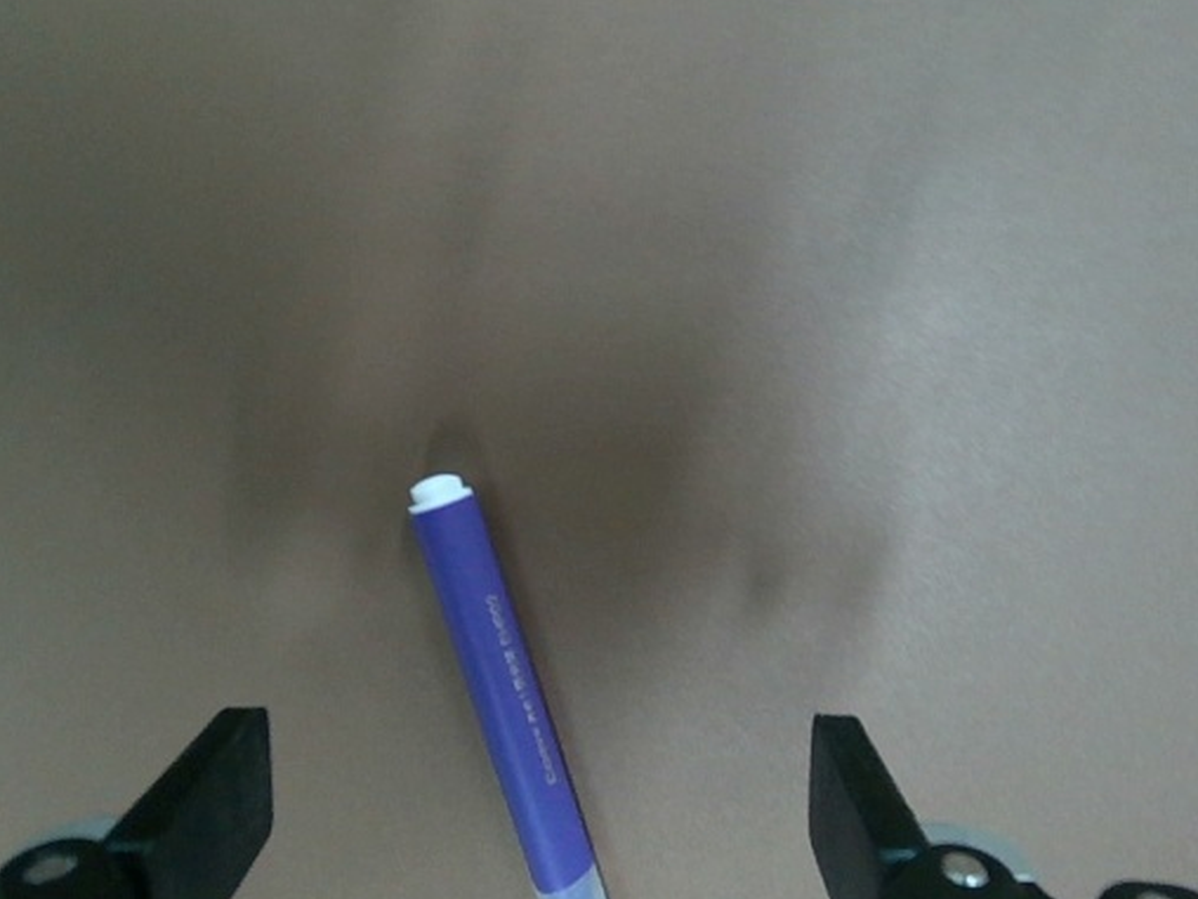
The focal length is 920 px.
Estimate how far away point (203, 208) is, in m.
0.218
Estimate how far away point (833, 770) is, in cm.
13.2
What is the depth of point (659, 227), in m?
0.203
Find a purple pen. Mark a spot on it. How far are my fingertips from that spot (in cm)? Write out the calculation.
Where the fingertips would meet: pixel (544, 733), depth ≈ 16.4 cm
Purple pen: pixel (444, 508), depth ≈ 20.3 cm
Ahead = object depth − fingertip depth = 20.3 − 16.4 = 3.9 cm
Right of the fingertips ≈ -2.4 cm
Down from the fingertips ≈ -3.6 cm
Distance = √(ahead² + right² + down²) = √(3.9² + (-2.4)² + (-3.6)²) = 5.8 cm
